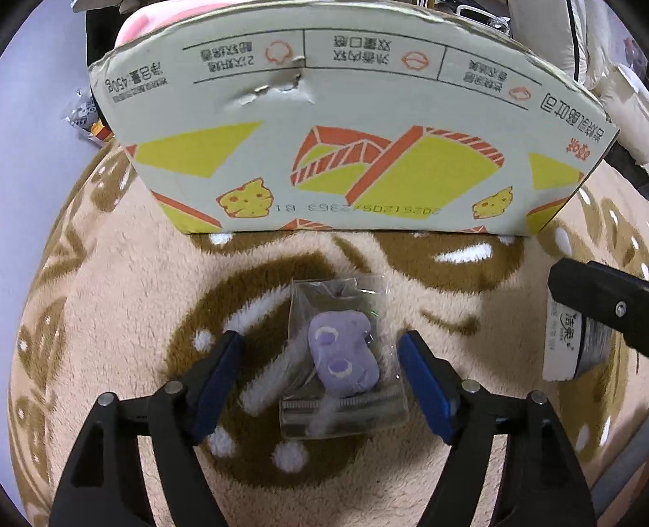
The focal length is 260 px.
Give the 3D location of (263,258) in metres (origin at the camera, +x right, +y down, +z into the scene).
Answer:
(-0.032, -0.003, 0.133)

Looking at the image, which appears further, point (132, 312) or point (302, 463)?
point (132, 312)

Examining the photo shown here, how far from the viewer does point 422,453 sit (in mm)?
92

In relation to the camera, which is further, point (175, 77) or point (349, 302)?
point (349, 302)

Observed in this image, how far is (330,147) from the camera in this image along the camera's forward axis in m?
0.09

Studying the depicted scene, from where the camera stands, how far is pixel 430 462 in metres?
0.09

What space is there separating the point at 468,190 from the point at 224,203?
117 mm

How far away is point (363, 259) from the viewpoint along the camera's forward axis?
0.14 m

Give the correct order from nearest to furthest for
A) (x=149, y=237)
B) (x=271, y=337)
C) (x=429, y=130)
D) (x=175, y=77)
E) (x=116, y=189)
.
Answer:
(x=175, y=77) → (x=429, y=130) → (x=271, y=337) → (x=149, y=237) → (x=116, y=189)

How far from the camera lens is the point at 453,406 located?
0.07 metres

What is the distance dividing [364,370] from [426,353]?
2.9cm

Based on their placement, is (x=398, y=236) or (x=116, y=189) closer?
(x=398, y=236)

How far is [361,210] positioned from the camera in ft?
0.40

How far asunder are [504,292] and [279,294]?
131mm

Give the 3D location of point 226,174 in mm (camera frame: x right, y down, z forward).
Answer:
(-41, -37, 98)

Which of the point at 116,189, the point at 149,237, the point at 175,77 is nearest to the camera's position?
the point at 175,77

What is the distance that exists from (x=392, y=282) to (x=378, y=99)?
0.294ft

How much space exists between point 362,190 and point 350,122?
0.118 ft

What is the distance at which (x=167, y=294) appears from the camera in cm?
12.5

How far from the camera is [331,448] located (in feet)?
0.31

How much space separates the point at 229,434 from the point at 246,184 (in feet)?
0.38

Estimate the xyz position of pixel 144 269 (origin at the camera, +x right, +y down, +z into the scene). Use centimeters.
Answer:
(-11.1, 0.3, 13.1)

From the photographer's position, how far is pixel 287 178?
0.10m
